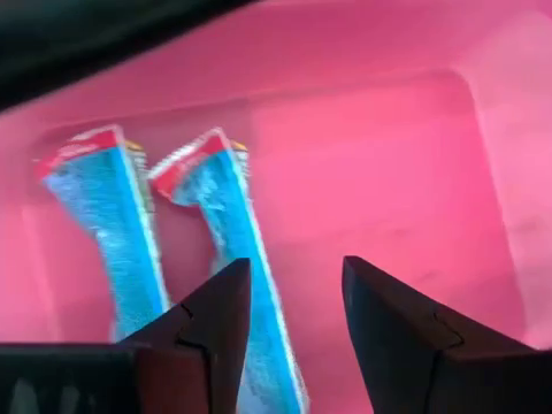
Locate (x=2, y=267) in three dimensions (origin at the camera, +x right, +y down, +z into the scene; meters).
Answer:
(-0.115, 0.025, 0.151)

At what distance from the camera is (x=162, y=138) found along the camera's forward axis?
0.175 meters

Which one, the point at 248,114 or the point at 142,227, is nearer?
the point at 142,227

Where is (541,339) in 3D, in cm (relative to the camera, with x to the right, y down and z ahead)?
(15.6, 7.8, 22.1)

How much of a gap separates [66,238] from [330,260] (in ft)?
0.415

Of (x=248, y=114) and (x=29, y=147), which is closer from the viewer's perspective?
(x=29, y=147)

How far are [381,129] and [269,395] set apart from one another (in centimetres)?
14.9

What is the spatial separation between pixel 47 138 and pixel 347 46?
0.522ft

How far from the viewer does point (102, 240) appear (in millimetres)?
138

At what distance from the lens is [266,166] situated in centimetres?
19.0

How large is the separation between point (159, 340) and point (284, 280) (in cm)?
13.0

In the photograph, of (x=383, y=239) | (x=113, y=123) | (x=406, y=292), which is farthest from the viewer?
(x=383, y=239)

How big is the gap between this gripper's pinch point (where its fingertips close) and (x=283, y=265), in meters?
0.079

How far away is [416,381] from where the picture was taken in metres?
0.066

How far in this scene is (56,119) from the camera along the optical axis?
16.3 centimetres

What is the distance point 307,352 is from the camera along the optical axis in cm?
18.7

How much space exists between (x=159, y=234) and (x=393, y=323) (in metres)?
0.126

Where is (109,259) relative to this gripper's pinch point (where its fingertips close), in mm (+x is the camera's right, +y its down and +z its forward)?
(-70, 0, 29)

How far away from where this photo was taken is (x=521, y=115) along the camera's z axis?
21.0 centimetres

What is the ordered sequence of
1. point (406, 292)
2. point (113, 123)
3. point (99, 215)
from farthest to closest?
point (113, 123) > point (99, 215) > point (406, 292)

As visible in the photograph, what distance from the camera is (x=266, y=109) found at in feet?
0.632

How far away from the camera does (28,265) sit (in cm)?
15.4

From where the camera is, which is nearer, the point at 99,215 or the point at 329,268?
the point at 99,215

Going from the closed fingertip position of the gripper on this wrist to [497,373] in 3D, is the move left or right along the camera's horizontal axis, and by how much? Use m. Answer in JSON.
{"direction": "right", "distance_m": 0.020}

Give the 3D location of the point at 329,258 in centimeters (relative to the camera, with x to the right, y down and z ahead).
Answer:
(2.8, 2.7, 19.5)

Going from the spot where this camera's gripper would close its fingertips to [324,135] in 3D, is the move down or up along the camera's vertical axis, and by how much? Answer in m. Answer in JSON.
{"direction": "up", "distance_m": 0.059}

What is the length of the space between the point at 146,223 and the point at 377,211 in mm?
124
